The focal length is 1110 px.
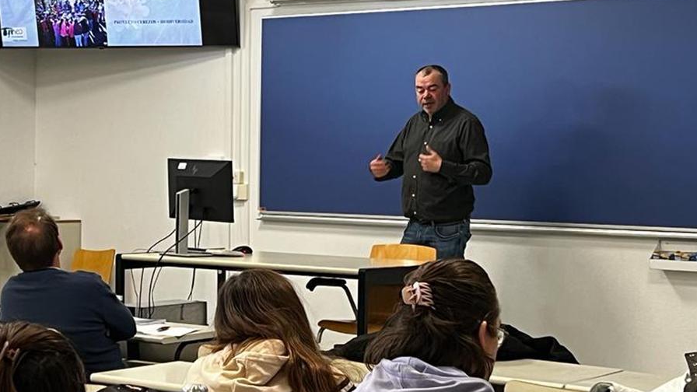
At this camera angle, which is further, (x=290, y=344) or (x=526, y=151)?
(x=526, y=151)

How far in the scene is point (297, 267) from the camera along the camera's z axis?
533 cm

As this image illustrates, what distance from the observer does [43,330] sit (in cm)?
158

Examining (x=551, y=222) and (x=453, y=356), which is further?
(x=551, y=222)

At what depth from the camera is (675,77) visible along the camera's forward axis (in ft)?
20.3

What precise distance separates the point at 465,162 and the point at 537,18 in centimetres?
104

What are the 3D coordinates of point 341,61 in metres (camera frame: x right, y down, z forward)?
(-0.04, -0.89, 7.35)

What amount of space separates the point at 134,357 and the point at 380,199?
8.68 ft

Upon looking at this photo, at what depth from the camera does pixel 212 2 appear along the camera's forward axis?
7837 millimetres

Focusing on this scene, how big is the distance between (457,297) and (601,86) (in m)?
4.49

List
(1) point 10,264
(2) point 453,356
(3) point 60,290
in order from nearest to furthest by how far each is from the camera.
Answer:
(2) point 453,356
(3) point 60,290
(1) point 10,264

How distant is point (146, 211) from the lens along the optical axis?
8374 millimetres

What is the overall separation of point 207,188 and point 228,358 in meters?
3.44

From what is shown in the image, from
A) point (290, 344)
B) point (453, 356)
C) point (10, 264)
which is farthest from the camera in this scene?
point (10, 264)

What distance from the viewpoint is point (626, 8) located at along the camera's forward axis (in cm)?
634

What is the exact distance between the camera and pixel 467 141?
20.5 feet

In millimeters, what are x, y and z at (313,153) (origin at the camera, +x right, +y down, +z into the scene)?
(-239, -286, 7501)

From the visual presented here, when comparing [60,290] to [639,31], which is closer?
[60,290]

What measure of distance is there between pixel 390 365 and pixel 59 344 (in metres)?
0.69

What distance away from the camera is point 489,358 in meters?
2.14

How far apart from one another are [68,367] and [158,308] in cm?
463

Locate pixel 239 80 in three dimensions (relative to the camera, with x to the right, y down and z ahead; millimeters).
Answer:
(-778, -823, 7904)

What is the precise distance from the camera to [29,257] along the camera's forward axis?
421 cm
